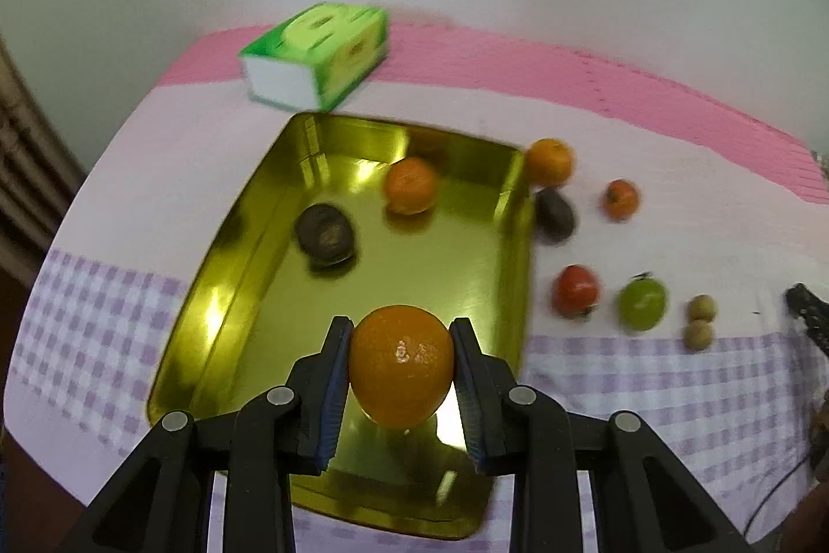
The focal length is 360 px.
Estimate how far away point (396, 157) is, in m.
0.271
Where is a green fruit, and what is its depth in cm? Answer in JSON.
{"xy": [642, 298], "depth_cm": 19.4}
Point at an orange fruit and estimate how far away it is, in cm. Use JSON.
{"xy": [412, 183], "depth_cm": 23.9}
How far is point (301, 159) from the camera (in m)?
0.273
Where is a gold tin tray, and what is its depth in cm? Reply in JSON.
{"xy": [256, 309], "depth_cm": 21.9}
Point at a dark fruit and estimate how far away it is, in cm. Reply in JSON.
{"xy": [555, 214], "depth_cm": 23.2}
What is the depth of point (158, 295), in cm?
21.8
